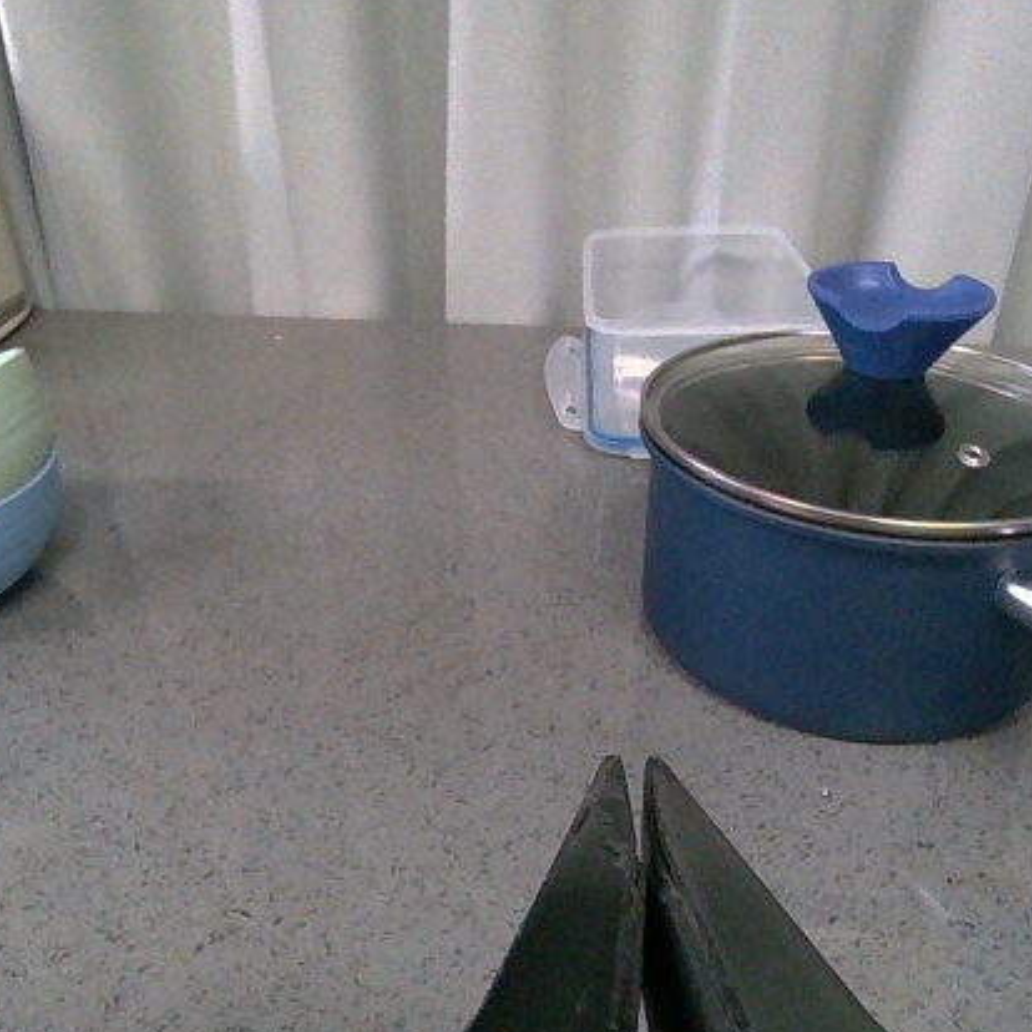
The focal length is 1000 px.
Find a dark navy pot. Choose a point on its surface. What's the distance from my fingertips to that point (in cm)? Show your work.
Where the fingertips would meet: pixel (602, 783), depth: about 10.0 cm
Dark navy pot: pixel (878, 537), depth: about 28.3 cm
Ahead = object depth - fingertip depth = 28.3 - 10.0 = 18.3 cm
Right of the fingertips: about 9.3 cm
Down from the fingertips: about -2.9 cm
Total distance = sqrt(ahead^2 + right^2 + down^2) = sqrt(18.3^2 + 9.3^2 + (-2.9)^2) = 20.7 cm
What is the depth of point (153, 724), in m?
0.341
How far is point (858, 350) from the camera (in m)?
0.324
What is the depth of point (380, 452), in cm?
53.6
